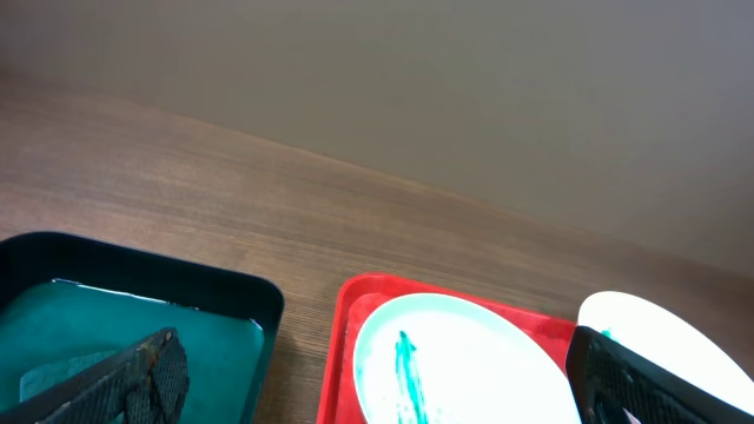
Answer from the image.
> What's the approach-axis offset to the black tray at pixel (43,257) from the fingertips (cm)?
15.3
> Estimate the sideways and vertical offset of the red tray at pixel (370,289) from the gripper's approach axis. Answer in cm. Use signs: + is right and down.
[-0.8, 15.4]
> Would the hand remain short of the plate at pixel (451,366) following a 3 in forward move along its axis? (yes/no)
yes
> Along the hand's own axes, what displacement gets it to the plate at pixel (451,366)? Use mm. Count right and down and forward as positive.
[61, 183, 158]
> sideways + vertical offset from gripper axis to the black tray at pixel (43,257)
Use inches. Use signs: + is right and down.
[-9.2, 2.8]
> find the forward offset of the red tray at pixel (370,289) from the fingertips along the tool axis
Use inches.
8.9
